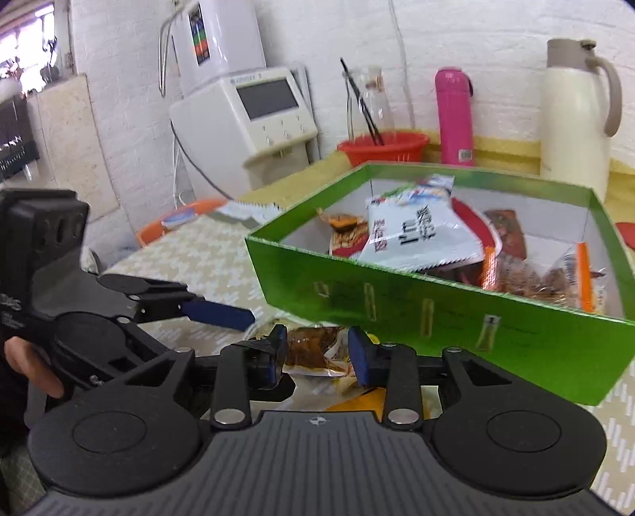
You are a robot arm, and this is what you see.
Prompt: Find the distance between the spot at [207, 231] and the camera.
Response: ~45.3 cm.

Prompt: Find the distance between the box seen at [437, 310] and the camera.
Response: ~14.7 cm.

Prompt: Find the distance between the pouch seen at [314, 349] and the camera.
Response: ~17.7 cm.

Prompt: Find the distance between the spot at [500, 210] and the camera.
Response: ~25.3 cm.

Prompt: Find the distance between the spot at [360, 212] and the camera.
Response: ~35.9 cm.

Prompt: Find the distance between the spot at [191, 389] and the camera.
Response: ~7.6 cm.

